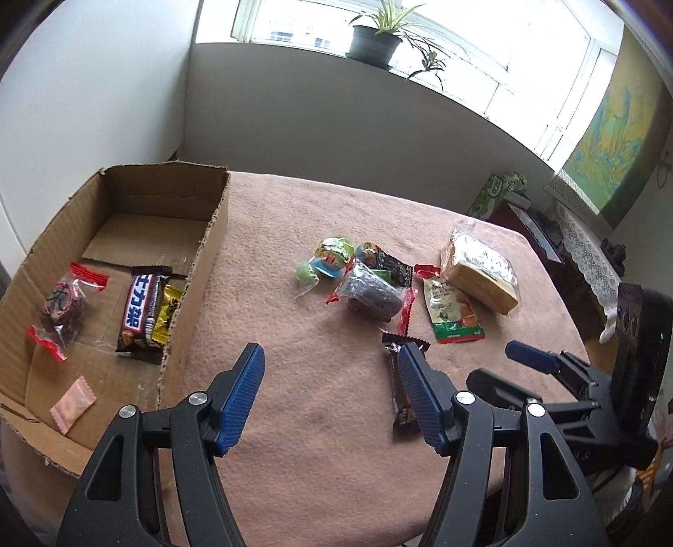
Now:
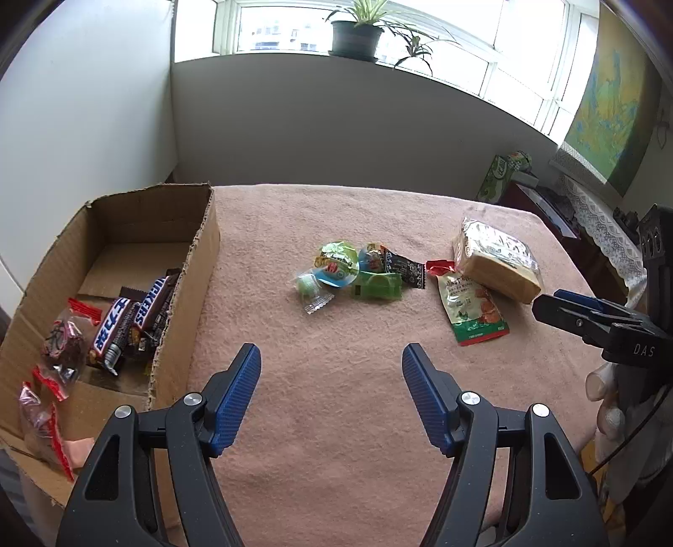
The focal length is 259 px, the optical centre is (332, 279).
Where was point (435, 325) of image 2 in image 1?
[418, 322]
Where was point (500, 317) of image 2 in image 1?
[477, 322]
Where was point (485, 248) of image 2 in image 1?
[470, 259]
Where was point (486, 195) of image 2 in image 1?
[478, 211]
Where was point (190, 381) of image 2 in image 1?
[191, 349]
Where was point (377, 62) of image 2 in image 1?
[391, 71]
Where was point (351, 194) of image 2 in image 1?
[351, 194]
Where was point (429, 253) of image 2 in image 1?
[418, 257]
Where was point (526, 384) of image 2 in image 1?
hidden
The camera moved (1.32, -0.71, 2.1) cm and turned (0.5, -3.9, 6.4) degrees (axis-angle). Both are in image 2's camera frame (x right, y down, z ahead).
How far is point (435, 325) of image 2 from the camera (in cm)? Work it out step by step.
In image 1: (418, 322)
Lens distortion: too large to triangulate
Estimated depth ≈ 21.4 cm
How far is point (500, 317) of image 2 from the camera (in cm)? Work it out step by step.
In image 1: (477, 322)
Lens distortion: too large to triangulate
Estimated depth ≈ 22.4 cm
